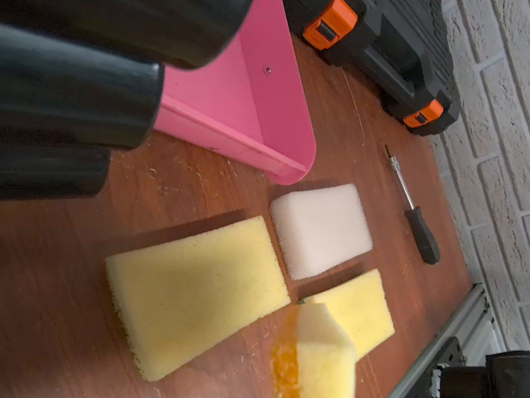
If this photo is mirrored horizontally, which side of the yellow sponge located at (192, 287) will the white sponge located at (318, 217) be on, right or left?
Answer:
Left
If the white sponge located at (318, 217) were nudged slightly to the left in the image, would the gap between it and the yellow sponge located at (192, 287) in the photo shrink?
Answer:
Yes
